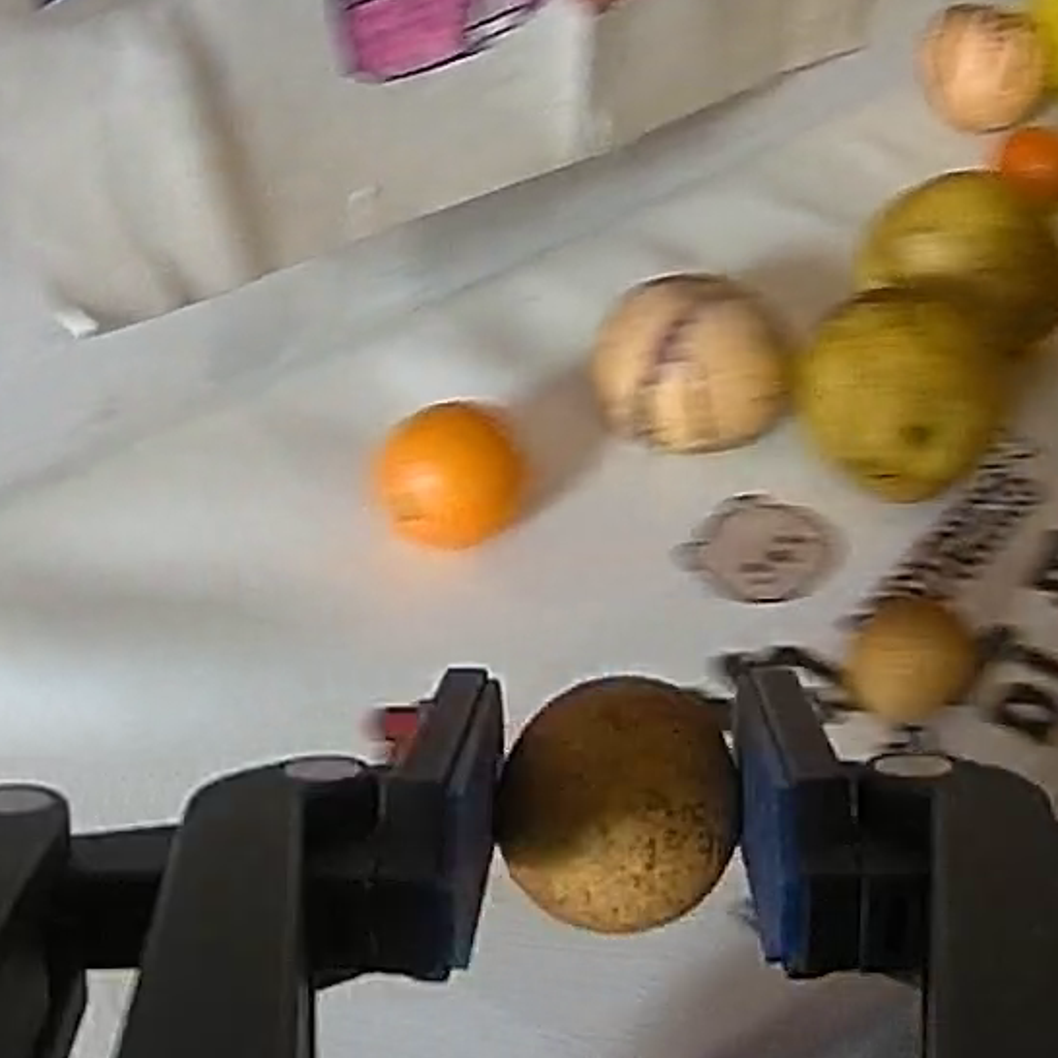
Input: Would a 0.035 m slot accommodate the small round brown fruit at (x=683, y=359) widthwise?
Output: No
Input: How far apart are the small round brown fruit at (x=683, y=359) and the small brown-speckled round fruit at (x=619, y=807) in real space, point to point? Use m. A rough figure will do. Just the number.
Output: 0.23
